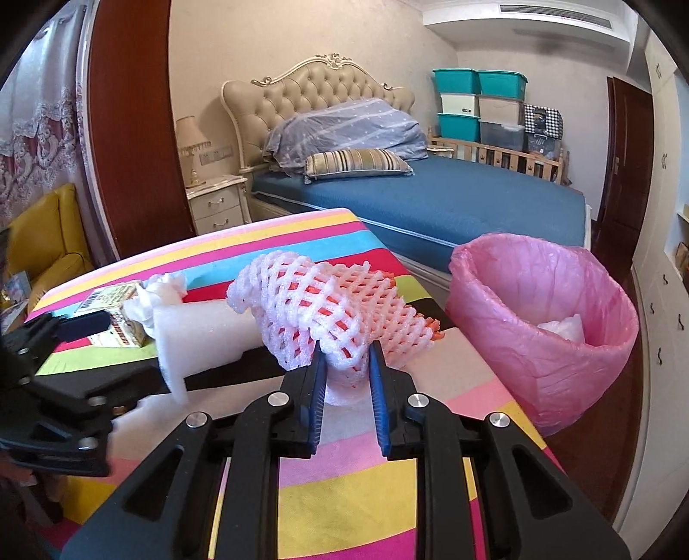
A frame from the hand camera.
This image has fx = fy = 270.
The photo places the spot at column 485, row 186 at a depth of 112.9cm.
The spot at column 392, row 499 sits 10.7cm from the camera.
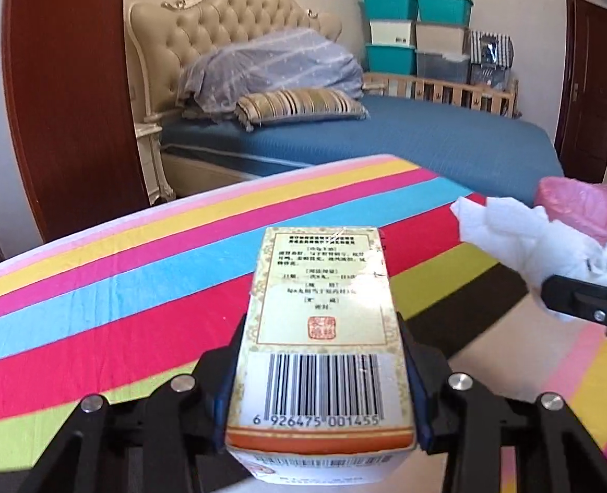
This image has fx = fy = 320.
The photo places the spot at column 526, row 45 at a depth of 252.9cm.
The spot at column 219, row 136 sits 137.6cm from the camera.
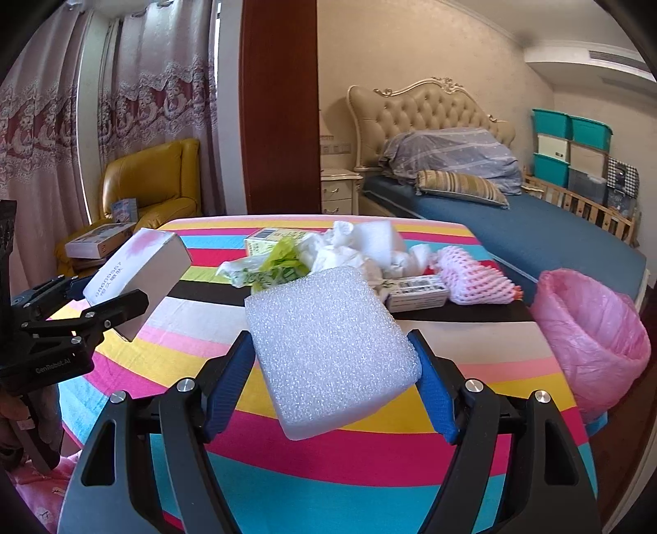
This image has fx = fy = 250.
The photo places the spot at column 440, row 125 at a depth of 188.7cm.
The spot at column 439, row 314 sits 26.8cm from the camera.
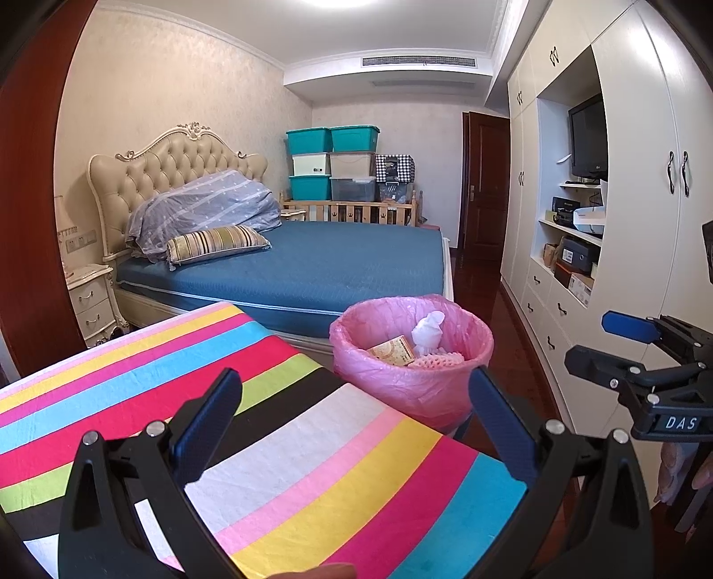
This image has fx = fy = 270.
The photo places the spot at column 161, row 251 at a depth of 127.5cm.
The spot at column 486, row 296 sits 249.2cm from the camera.
